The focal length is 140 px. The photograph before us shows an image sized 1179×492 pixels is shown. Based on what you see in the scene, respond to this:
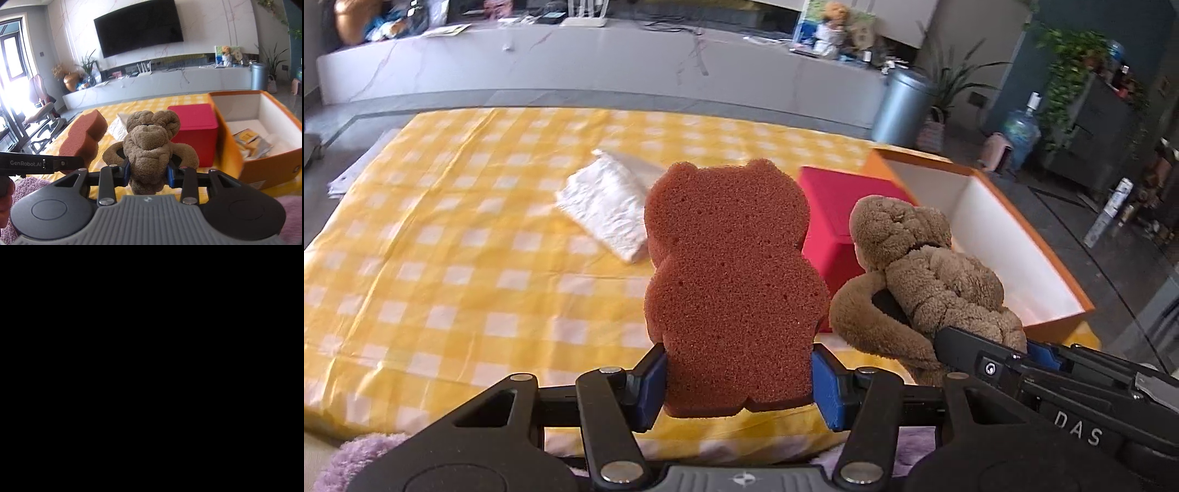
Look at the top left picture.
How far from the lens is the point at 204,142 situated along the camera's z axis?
0.284 m

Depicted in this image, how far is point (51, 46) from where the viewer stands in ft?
6.388

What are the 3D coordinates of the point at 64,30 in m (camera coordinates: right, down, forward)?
(-1.539, -1.762, 1.755)

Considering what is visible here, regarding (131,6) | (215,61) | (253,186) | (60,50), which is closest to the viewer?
(253,186)

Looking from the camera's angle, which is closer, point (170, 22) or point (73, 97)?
point (170, 22)

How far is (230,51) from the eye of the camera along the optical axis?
152.0cm

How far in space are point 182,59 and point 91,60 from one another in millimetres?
1473

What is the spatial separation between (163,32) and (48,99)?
1808 millimetres

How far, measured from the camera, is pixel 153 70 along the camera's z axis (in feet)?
6.417

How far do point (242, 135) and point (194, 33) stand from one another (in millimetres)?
1836

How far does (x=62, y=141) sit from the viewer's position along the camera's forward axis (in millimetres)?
591

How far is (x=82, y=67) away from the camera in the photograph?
2.011m

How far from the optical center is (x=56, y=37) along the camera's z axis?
1837 millimetres

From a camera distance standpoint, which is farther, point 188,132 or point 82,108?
point 82,108

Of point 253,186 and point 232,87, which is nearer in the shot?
point 253,186

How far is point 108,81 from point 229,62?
1.831m

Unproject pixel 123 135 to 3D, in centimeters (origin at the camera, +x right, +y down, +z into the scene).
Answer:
(-8.6, 2.8, 46.5)

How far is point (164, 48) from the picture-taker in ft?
5.857

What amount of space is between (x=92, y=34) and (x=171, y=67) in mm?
1380

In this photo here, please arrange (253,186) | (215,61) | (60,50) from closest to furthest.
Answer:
(253,186) < (215,61) < (60,50)

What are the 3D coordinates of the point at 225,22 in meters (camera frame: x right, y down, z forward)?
(1.054, -1.450, 1.340)

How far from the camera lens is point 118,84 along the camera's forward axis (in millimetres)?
1969

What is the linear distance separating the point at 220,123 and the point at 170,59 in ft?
6.061
